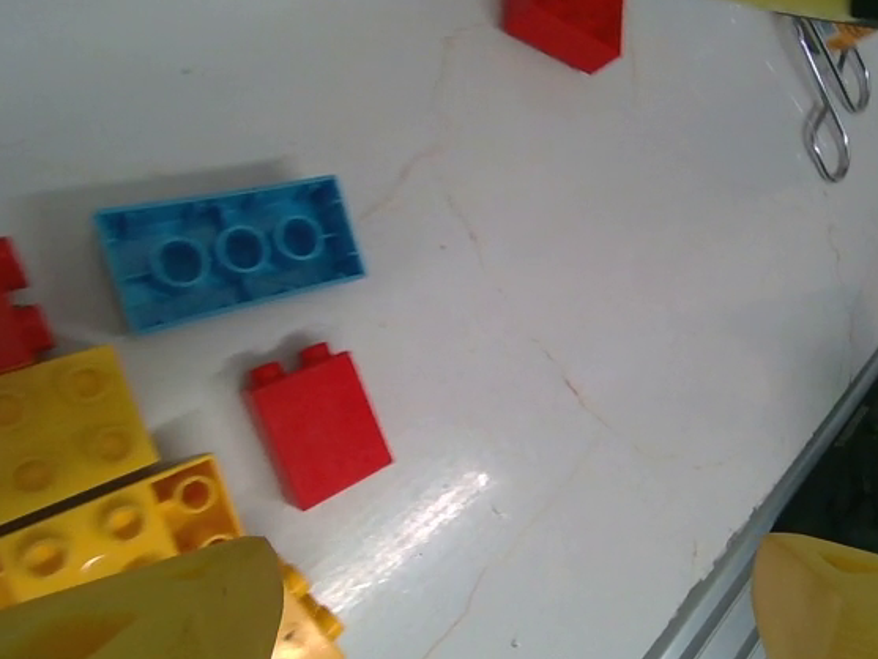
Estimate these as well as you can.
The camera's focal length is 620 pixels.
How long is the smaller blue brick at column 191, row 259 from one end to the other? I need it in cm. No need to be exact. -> 6 cm
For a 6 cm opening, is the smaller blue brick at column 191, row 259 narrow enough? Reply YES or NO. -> YES
